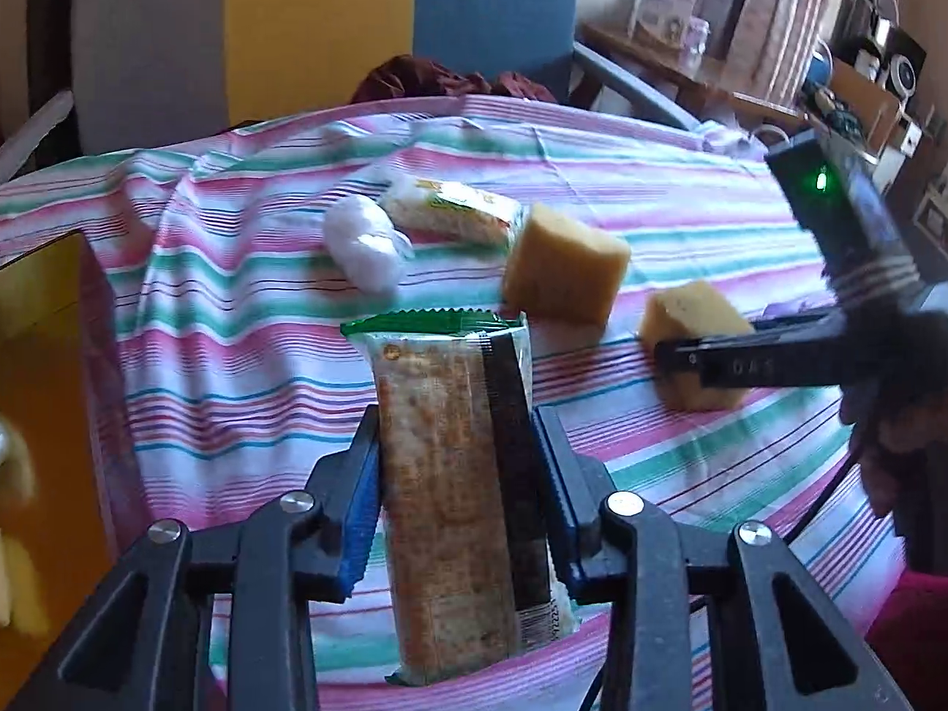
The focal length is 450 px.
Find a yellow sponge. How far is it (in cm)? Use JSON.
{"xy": [564, 271], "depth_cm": 25.3}
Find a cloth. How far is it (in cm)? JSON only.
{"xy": [243, 376], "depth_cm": 21.5}
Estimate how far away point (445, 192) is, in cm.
31.5
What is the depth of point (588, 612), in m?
0.15
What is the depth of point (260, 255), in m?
0.28
